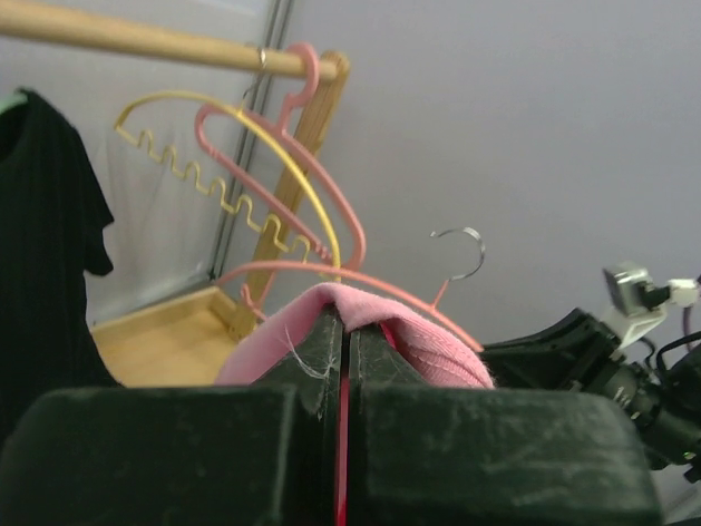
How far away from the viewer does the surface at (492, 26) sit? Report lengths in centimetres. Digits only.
65.7

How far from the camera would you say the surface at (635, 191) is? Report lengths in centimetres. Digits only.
62.9

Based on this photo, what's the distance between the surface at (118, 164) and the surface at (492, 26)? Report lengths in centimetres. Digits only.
62.3

